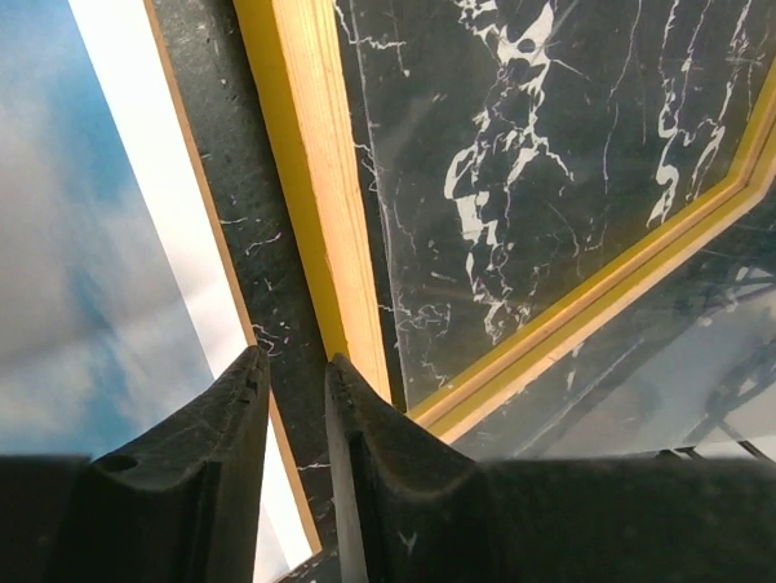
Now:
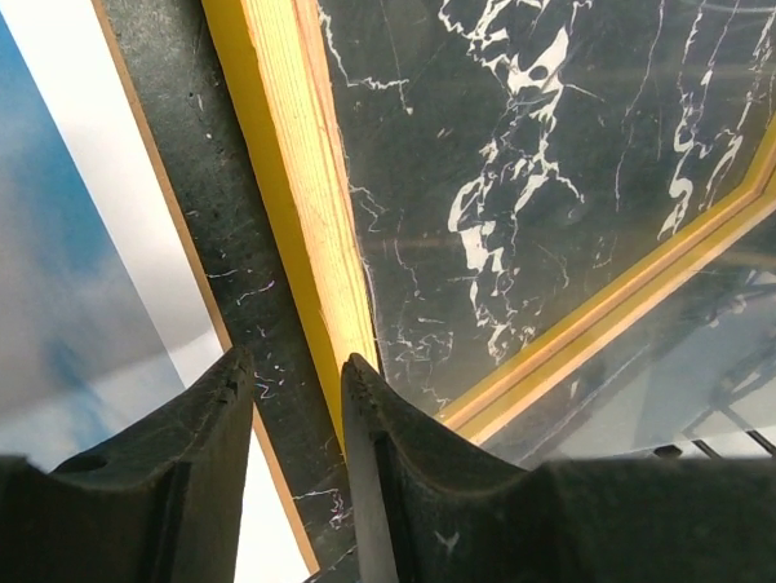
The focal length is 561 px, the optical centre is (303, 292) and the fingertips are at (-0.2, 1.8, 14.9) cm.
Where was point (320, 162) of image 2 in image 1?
[326, 102]
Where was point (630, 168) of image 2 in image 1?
[617, 150]
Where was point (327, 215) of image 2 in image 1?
[332, 156]
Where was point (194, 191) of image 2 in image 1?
[209, 135]
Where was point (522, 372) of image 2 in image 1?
[516, 353]
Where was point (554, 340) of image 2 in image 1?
[548, 322]
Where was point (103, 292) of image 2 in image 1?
[125, 225]
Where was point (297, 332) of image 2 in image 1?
[302, 288]
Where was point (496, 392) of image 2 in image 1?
[491, 371]
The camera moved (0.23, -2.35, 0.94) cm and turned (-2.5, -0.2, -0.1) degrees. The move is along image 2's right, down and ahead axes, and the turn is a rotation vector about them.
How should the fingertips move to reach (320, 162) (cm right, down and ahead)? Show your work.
Match in image 1: (326, 102)
Lens distortion: small
Without the rotation = (326, 102) rotated by (2.5, 0.2, 0.1) degrees = (329, 74)
Parallax in y = 74 - 162 = -88 px
Pixels from centre = 74 - 292 = -218 px
Depth = (focal length * move down - pixels from centre * move ahead) / parallax = (561 * (-2.35) - (-218) * 0.94) / (-88) = (-1318.35 - (-204.92)) / (-88) = -1113.43 / (-88) = 12.7 cm
Right of the camera = (x - centre x) * depth / focal length = (320 - 303) * 12.7 / 561 = 0.4 cm
Down from the camera = (y - centre y) * depth / focal length = (162 - 292) * 12.7 / 561 = -2.9 cm
Offset = (right, down, depth) - fingertips = (0.4, -2.9, 12.7) - (-0.2, 1.8, 14.9) = (0.6, -4.7, -2.2) cm
If I closed now, would that point be between the fingertips? no
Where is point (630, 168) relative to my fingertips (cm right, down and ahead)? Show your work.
Match in image 1: (617, 150)
Lens distortion: small
Without the rotation = (617, 150) rotated by (2.5, 0.2, 0.1) degrees = (624, 124)
Parallax in y = 124 - 168 = -44 px
Pixels from centre = 124 - 292 = -168 px
Depth = (focal length * move down - pixels from centre * move ahead) / parallax = (561 * (-2.35) - (-168) * 0.94) / (-44) = (-1318.35 - (-157.92)) / (-44) = -1160.43 / (-44) = 26.4 cm
Right of the camera ≈ 15.6 cm
Down from the camera ≈ -5.9 cm
Offset = (right, down, depth) - fingertips = (15.6, -5.9, 26.4) - (-0.2, 1.8, 14.9) = (15.8, -7.7, 11.5) cm
If I closed now, would that point be between the fingertips? no
